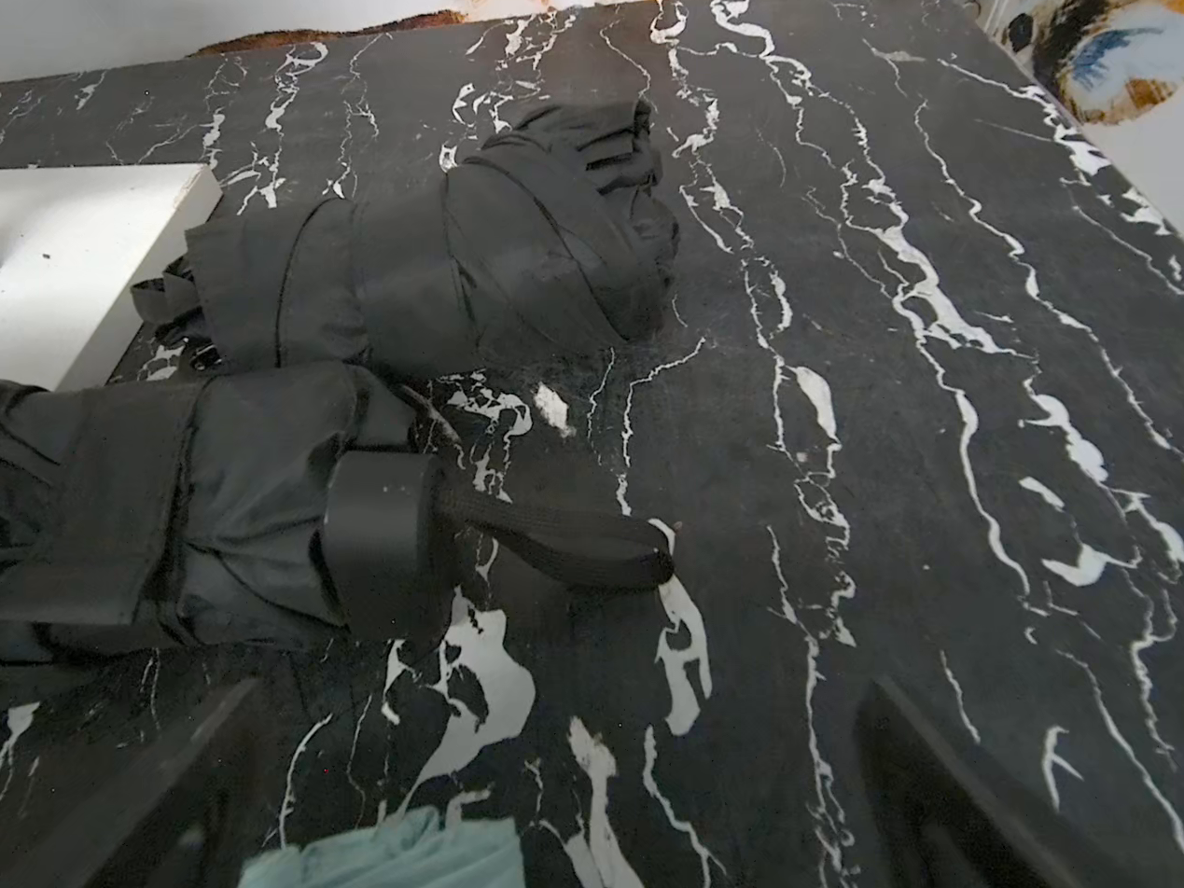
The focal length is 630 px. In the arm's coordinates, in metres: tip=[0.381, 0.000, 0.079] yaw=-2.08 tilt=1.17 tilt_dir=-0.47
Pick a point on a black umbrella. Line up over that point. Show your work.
Black umbrella: pixel (513, 266)
Where the gripper would land: (594, 791)
Gap right in the picture ≈ -0.019 m
Gap up in the picture ≈ 0.116 m
Picture right, in the arm's axes = (cos(yaw), sin(yaw)) = (cos(-2.08), sin(-2.08)) = (-0.487, -0.873)
Picture up, in the arm's axes = (-sin(yaw), cos(yaw)) = (0.873, -0.487)
Move = gap right × picture right + gap up × picture up = -0.019 × (-0.487, -0.873) + 0.116 × (0.873, -0.487) = (0.111, -0.040) m
New position = tip + move = (0.381, 0.000) + (0.111, -0.040) = (0.492, -0.040) m
Distance to move = √(0.111² + (-0.040)²) = 0.118 m
Lined up before the move (within 0.02 m)? 0.118 ≥ 0.02, so no
